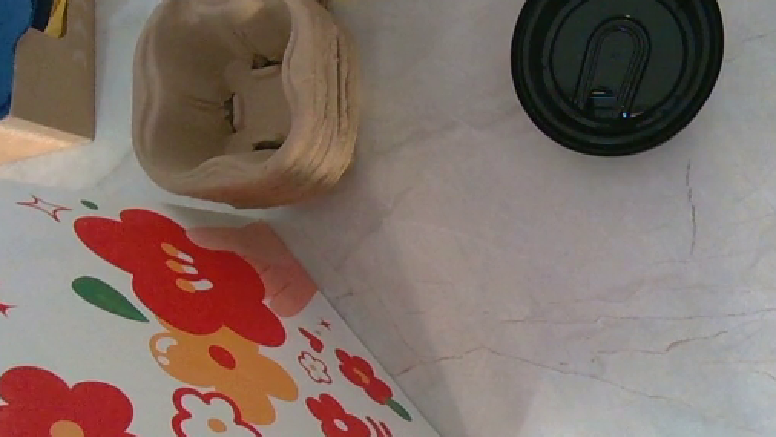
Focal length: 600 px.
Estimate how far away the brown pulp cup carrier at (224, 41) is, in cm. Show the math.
True size: about 10.8 cm
Edges: (140, 41), (352, 43)
Apparent size = sqrt((352 - 140)^2 + (43 - 41)^2) = 212 px
Distance = focal length * true size / apparent size = 600 * 10.8 / 212 = 30.6 cm
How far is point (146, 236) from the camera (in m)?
0.254
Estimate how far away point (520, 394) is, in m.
0.304
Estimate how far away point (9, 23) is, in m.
0.411
